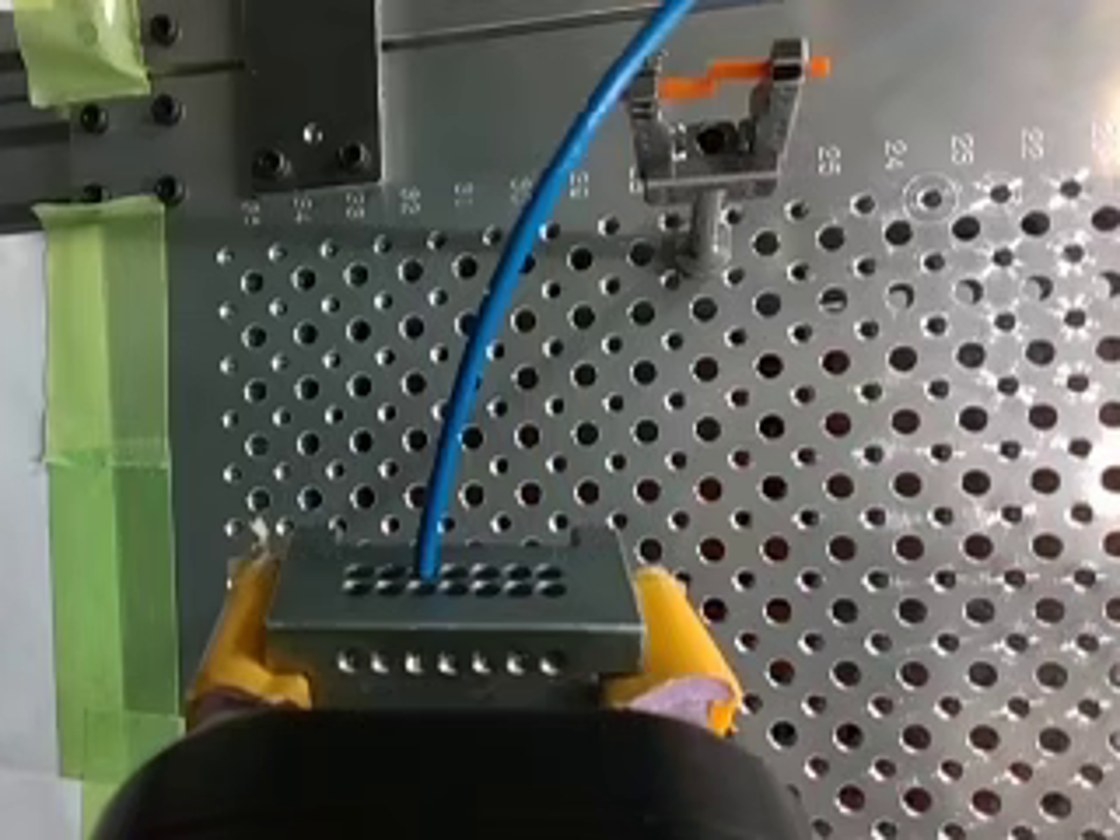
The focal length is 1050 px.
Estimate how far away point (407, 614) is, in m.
0.111
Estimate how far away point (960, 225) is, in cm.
33.4
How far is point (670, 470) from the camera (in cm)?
35.4
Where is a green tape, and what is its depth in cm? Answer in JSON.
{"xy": [71, 71], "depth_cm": 40.1}
